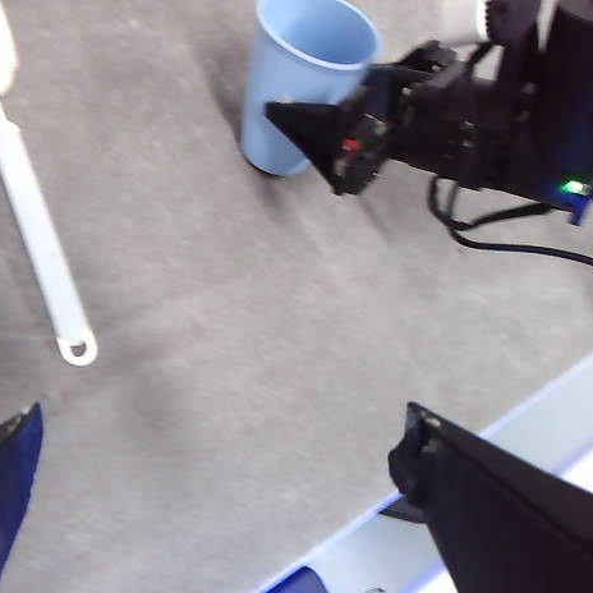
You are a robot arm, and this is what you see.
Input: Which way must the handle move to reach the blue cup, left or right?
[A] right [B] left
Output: A
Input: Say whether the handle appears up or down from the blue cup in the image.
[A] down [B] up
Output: A
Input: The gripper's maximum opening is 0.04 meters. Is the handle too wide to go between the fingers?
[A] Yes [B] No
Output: B
